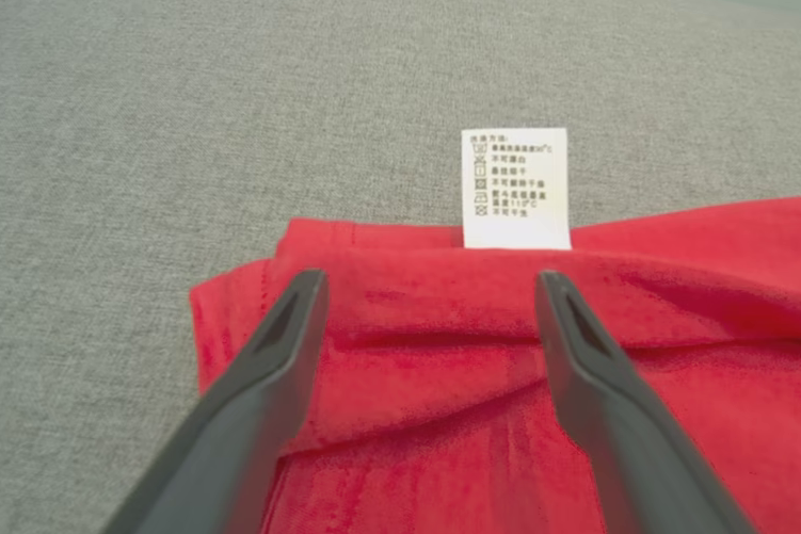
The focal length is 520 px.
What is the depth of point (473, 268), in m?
0.114
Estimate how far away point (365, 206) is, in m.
0.172
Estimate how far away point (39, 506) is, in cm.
11.2
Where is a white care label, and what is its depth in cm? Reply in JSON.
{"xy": [512, 157], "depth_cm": 12.5}
